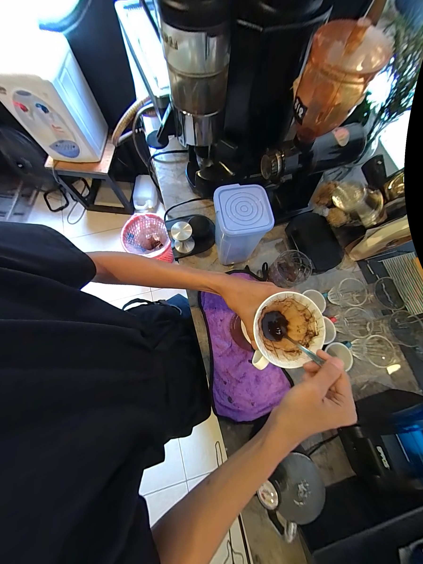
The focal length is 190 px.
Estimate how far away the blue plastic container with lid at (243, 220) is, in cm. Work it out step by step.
Opposite edges: (238, 184), (238, 263)
Actual size ≈ 18.9 cm
Size in the image = 263 − 184 = 79 px
Distance from the camera = focal length × actual size ÷ size in the image = 190 × 18.9 ÷ 79 = 45.5 cm
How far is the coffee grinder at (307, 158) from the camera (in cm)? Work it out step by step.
Opposite edges: (260, 167), (366, 140)
Actual size ≈ 23.8 cm
Size in the image = √((366 − 260)² + (167 − 140)²) = 109 px
Distance from the camera = focal length × actual size ÷ size in the image = 190 × 23.8 ÷ 109 = 41.5 cm
